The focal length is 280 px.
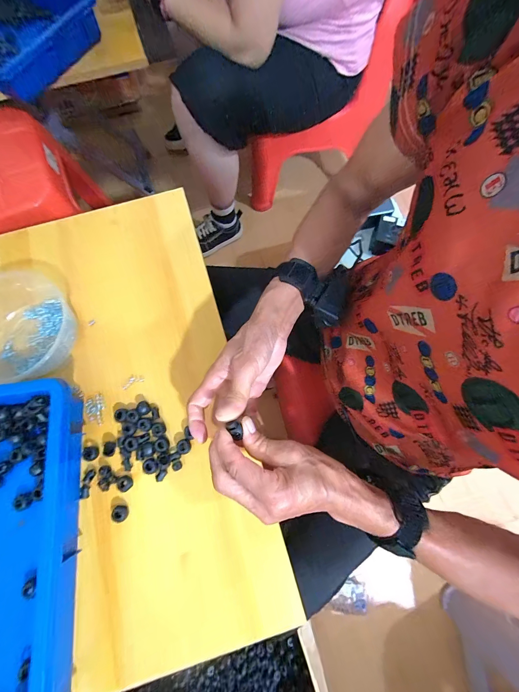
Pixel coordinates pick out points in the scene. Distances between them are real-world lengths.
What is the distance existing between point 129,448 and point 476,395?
1.112 ft

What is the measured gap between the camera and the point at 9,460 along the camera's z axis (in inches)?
12.33

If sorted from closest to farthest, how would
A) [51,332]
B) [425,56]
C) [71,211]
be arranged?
[425,56], [51,332], [71,211]

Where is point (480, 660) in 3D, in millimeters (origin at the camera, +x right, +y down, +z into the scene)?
(486, 692, 613)

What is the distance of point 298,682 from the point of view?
0.542 m

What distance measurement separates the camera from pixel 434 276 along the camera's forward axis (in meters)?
0.187

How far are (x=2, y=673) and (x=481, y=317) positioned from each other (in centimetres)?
51.3

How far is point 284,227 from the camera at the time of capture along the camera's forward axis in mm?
928

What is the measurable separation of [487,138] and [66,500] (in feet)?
1.544

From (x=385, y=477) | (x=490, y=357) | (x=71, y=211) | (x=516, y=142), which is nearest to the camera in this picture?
(x=516, y=142)

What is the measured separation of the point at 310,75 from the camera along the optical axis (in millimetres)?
547

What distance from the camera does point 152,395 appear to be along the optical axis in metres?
0.350

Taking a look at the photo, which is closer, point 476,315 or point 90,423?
point 476,315

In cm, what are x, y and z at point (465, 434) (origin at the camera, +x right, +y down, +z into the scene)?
(16.5, 7.1, 22.3)

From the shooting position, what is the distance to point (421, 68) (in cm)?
19.3

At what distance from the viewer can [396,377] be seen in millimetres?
286

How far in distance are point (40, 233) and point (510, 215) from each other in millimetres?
525

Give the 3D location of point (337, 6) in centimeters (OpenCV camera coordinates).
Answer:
(13.9, -60.4, 49.5)

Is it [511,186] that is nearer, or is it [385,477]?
[511,186]

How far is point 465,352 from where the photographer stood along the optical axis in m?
0.184

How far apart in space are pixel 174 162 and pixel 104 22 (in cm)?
51.2

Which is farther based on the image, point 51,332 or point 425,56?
point 51,332

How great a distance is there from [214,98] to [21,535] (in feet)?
2.286
